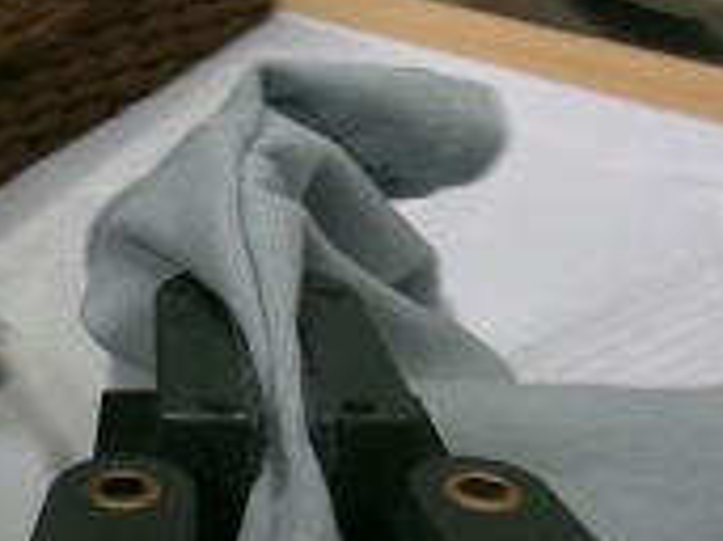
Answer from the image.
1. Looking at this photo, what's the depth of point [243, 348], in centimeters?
approximately 9.2 cm
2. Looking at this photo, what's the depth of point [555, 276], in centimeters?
approximately 34.8 cm
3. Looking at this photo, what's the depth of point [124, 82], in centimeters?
approximately 40.9 cm
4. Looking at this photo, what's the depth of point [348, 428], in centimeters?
approximately 7.9 cm
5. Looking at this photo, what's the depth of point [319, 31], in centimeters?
approximately 49.2 cm
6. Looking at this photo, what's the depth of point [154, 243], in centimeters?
approximately 12.3 cm
